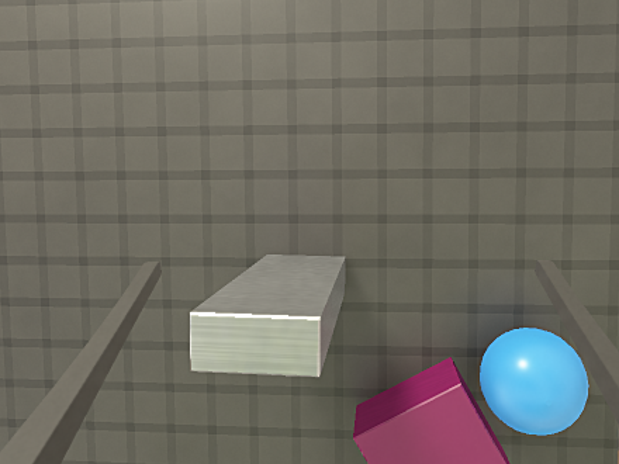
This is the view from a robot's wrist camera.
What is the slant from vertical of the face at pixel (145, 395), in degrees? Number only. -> 90
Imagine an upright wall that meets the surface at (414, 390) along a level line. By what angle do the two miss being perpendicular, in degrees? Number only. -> 90
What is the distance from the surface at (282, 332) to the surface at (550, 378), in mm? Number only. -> 153
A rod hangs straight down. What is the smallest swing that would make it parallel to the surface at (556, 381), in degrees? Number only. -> 67
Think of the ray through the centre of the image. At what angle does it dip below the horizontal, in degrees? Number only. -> 79
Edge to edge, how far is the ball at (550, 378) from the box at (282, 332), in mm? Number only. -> 86
